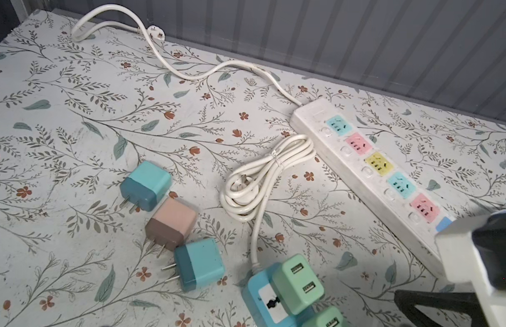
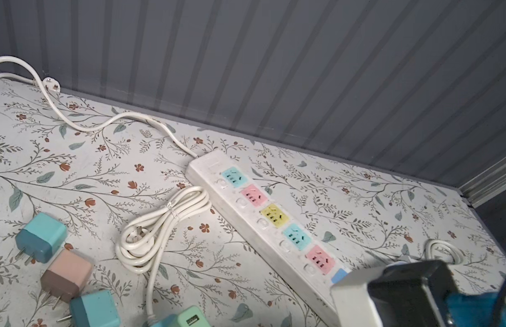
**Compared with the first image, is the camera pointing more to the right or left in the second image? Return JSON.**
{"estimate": "right"}

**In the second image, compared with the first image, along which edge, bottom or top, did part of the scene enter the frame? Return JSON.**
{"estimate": "top"}

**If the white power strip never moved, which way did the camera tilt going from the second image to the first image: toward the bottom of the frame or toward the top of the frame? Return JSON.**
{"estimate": "toward the bottom of the frame"}

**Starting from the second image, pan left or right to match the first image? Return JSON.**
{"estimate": "left"}

